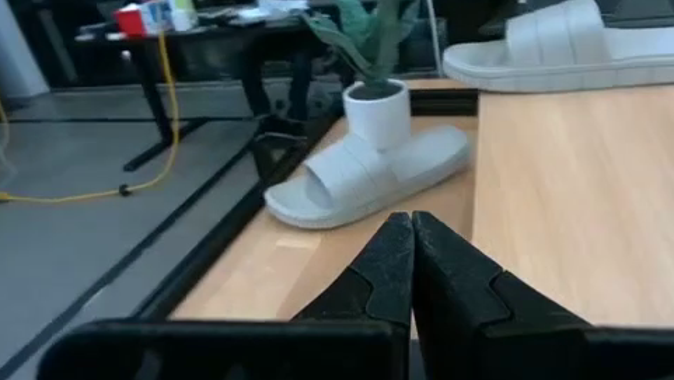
Operator: Could you tell me the side and height adjustment to line the gripper up with the light grey slide seen at (x=559, y=52)?
A: 0.145 metres left, 0.006 metres up
B: 0.145 metres right, 0.006 metres up
Robot: B
Operator: Work out how far the gripper fingertips are from the strap seen at (x=355, y=175).
A: 0.719 metres
B: 0.395 metres
Robot: B
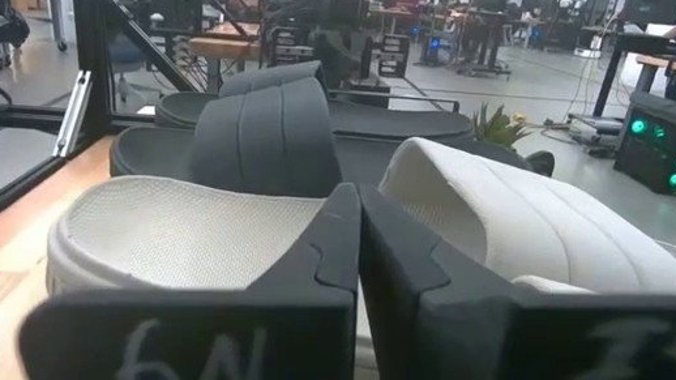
Operator: Work out how far the gripper fingertips are from the black slide seen at (x=262, y=148).
A: 1.208 metres
B: 0.132 metres
C: 0.276 metres
D: 0.577 metres
Robot: B
